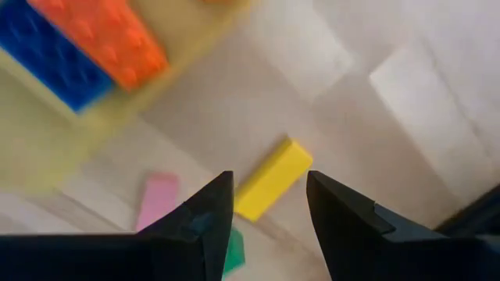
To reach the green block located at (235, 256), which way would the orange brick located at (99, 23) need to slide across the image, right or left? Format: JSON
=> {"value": "right"}
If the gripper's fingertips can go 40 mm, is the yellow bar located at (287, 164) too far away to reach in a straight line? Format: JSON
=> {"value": true}
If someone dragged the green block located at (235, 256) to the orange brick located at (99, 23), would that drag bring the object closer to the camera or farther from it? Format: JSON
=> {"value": "closer"}
